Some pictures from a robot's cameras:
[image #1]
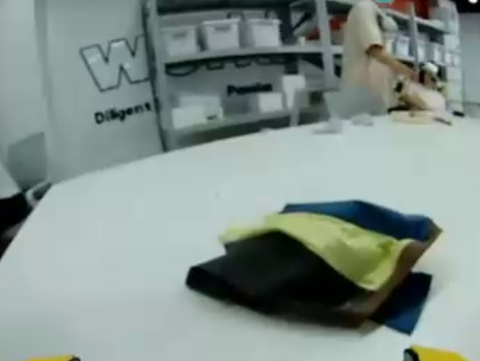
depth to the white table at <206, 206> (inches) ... 21.8
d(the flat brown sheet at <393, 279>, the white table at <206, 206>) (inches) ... 14.8
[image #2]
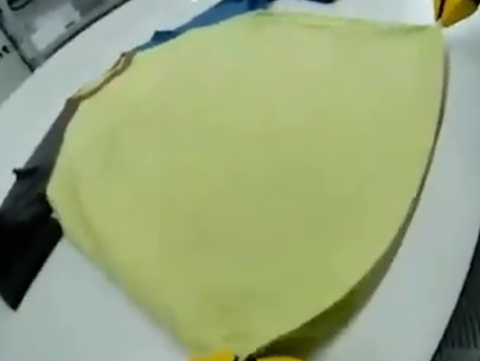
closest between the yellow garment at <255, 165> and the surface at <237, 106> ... yellow garment at <255, 165>
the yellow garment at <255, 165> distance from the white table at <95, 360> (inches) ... 6.1
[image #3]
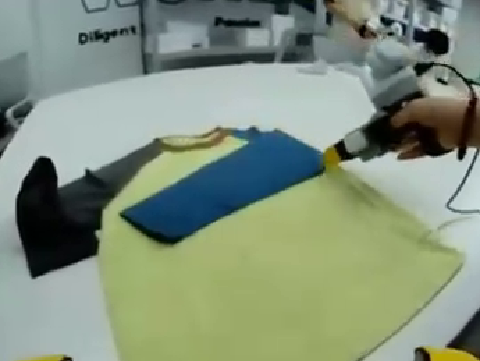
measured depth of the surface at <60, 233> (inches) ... 11.2
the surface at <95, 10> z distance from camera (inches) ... 81.1
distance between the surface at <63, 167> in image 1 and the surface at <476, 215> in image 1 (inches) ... 109.2
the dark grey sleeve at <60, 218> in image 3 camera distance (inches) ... 11.2
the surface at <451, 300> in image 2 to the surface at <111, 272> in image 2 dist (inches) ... 7.5
